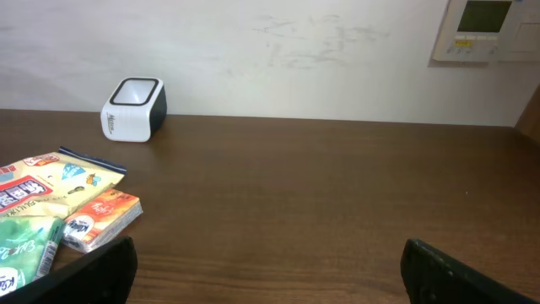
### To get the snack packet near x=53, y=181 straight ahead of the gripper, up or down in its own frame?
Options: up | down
down

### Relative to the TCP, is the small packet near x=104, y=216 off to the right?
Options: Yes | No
No

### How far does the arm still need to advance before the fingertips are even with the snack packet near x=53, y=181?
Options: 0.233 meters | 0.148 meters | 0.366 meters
0.233 meters

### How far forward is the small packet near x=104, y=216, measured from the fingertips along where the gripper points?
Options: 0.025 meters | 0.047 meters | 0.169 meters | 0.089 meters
0.169 meters

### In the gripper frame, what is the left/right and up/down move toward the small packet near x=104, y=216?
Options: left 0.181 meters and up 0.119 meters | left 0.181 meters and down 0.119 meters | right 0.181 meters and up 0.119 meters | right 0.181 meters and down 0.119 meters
left 0.181 meters and down 0.119 meters

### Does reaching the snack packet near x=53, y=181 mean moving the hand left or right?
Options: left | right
left

